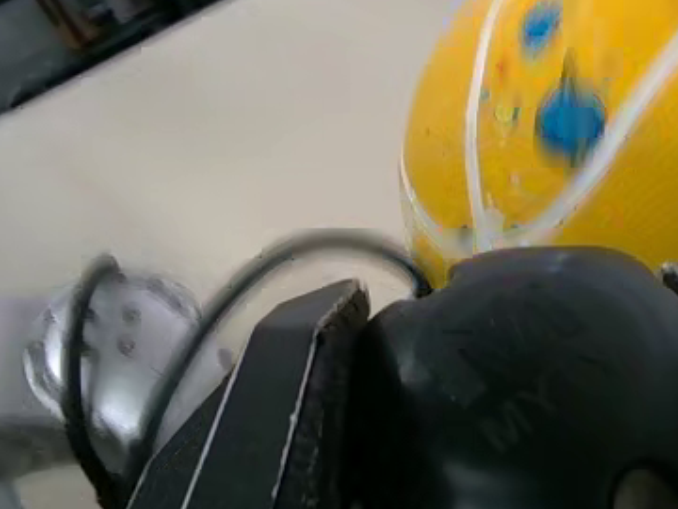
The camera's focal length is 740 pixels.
How far into the scene is the spot at <185, 29>, counting from the camera (meters)?
0.770 m
How far into the scene is the spot at <238, 462>, counting from the camera (meters)?
0.063 m
How far into the scene is the spot at <208, 457>, counting from the camera (meters)?
0.065 m
How far into the scene is the spot at <562, 32>, counting from the camera (meters)?
0.200 m
